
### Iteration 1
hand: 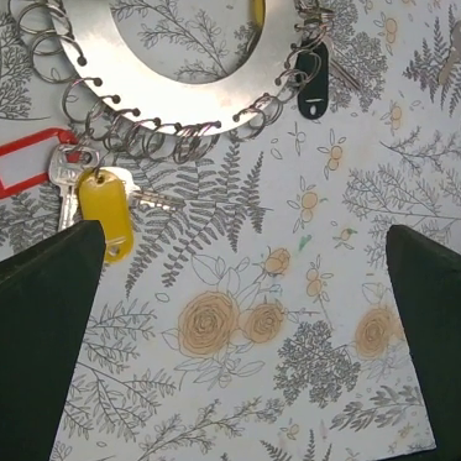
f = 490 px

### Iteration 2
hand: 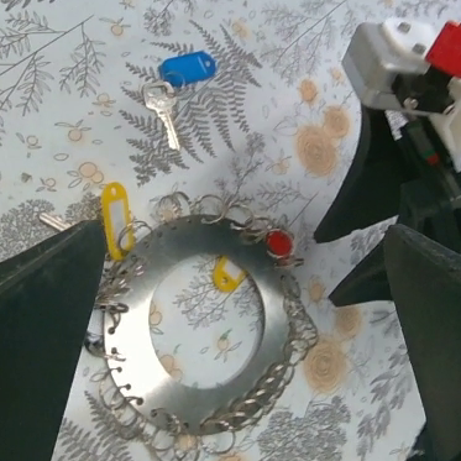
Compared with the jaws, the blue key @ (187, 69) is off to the left.
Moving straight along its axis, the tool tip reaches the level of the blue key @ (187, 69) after 21.3 centimeters.

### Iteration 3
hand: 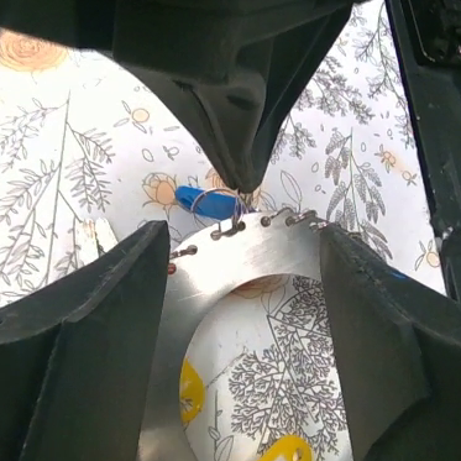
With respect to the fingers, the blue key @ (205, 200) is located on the left.
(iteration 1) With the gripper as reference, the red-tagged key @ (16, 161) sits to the left.
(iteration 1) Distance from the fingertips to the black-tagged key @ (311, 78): 16.8 centimeters.
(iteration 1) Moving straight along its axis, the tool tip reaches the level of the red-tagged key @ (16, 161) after 6.1 centimeters.
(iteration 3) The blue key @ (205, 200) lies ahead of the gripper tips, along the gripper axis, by 6.2 centimeters.
